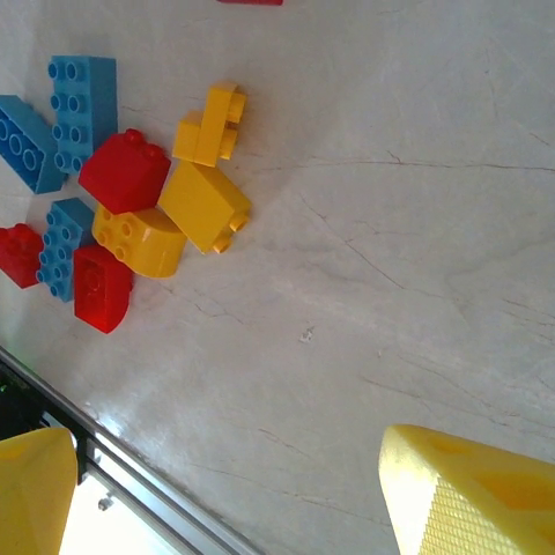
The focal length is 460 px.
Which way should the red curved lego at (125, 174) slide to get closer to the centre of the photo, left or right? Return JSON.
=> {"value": "right"}
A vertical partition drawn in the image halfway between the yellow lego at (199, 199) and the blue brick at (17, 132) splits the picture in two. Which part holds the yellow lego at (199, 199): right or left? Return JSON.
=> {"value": "right"}
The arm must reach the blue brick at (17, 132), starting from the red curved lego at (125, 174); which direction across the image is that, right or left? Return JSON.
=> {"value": "left"}
